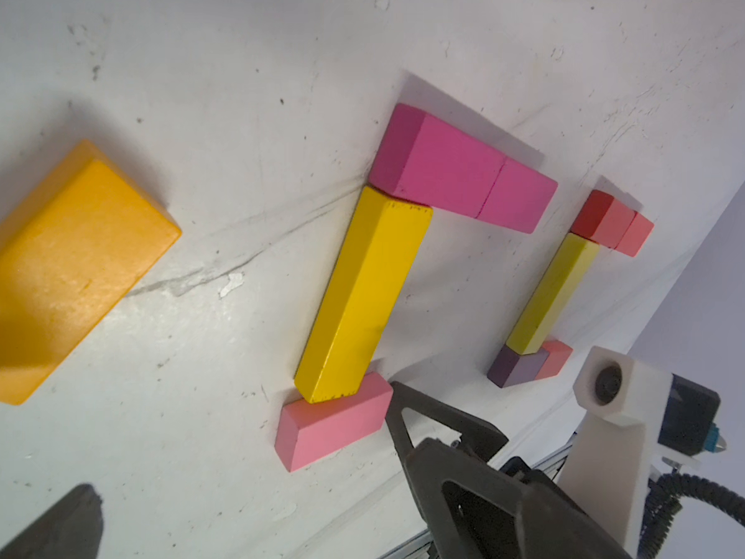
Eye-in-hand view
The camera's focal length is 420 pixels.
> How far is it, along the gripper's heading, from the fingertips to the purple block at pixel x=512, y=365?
Around 187 mm
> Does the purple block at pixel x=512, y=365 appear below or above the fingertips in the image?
Above
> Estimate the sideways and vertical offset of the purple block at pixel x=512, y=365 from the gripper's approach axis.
Right 148 mm, down 112 mm
